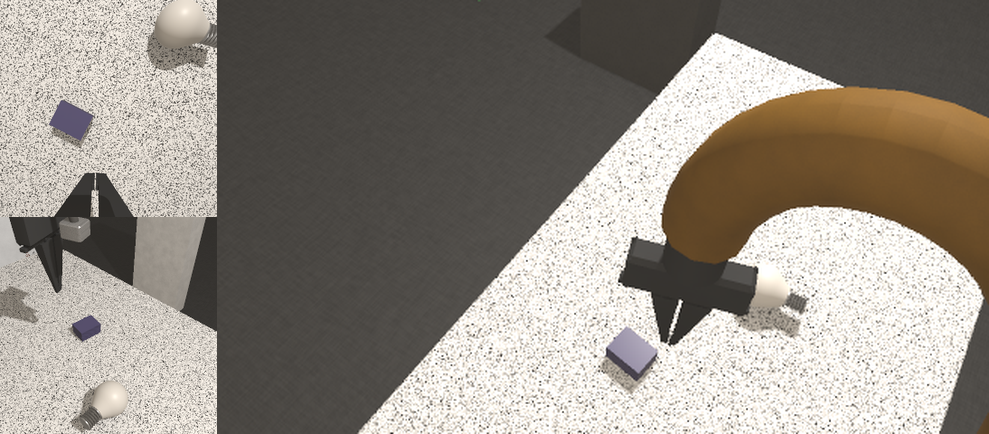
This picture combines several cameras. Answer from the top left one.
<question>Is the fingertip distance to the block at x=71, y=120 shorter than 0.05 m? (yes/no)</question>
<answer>no</answer>
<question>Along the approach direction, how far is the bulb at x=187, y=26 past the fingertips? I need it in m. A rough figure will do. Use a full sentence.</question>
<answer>Along the gripper's pointing direction, the bulb at x=187, y=26 lies ahead of the fingertips by 0.07 m.</answer>
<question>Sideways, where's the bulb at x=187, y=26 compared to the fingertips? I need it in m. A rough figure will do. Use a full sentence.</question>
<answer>The horizontal offset in the image from the tool tip to the bulb at x=187, y=26 is 0.11 m right.</answer>
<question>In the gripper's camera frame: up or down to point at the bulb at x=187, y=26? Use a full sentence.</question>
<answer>As shown by the wrist cam, the gripper reaches the bulb at x=187, y=26 in aim by moving up.</answer>
